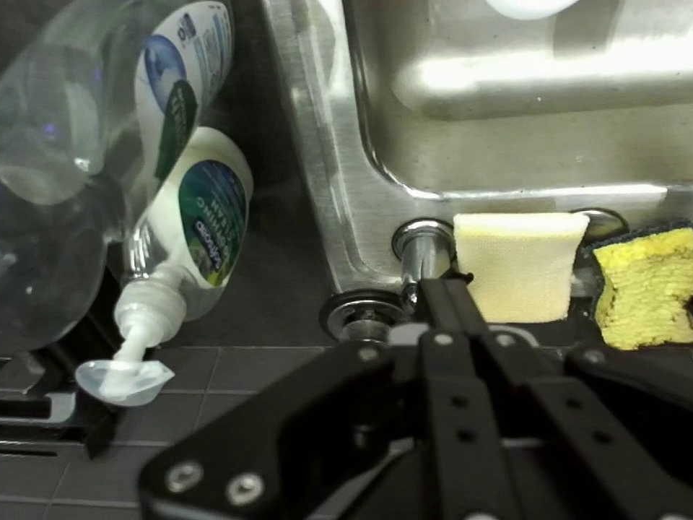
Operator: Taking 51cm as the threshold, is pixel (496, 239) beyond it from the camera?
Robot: No.
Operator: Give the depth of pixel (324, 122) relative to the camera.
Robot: 31cm.
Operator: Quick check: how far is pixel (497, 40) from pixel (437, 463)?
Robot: 38cm.
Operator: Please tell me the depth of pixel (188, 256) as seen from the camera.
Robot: 27cm.
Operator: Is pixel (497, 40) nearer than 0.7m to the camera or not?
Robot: Yes.
